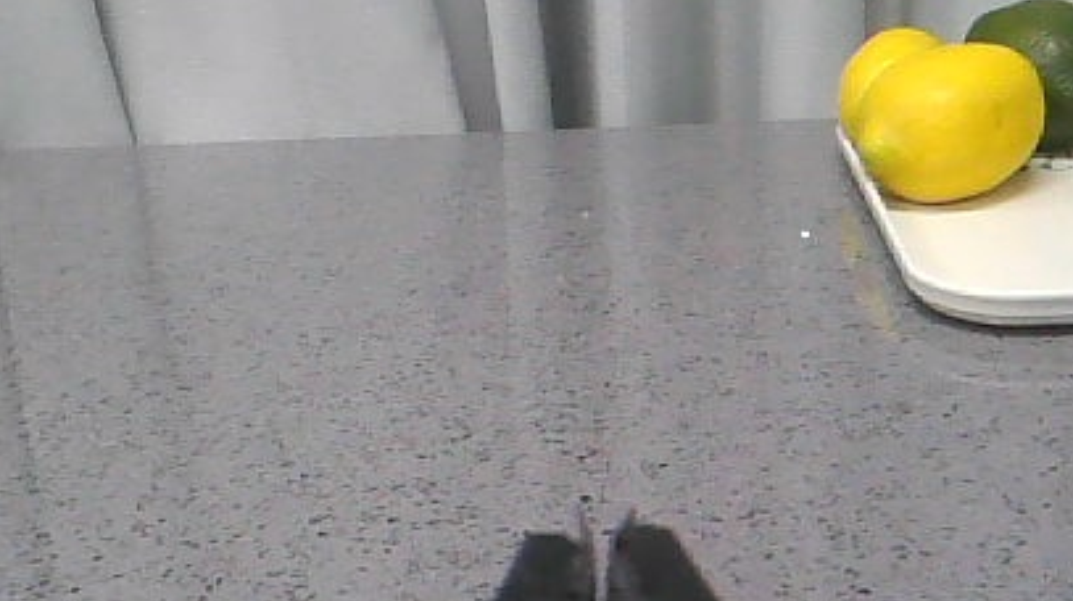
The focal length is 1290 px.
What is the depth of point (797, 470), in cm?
33.4
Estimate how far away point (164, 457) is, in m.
0.367
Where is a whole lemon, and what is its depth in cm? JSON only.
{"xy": [953, 119], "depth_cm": 49.9}
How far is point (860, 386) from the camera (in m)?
0.379
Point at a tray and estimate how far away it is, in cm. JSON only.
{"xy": [1053, 251], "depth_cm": 46.7}
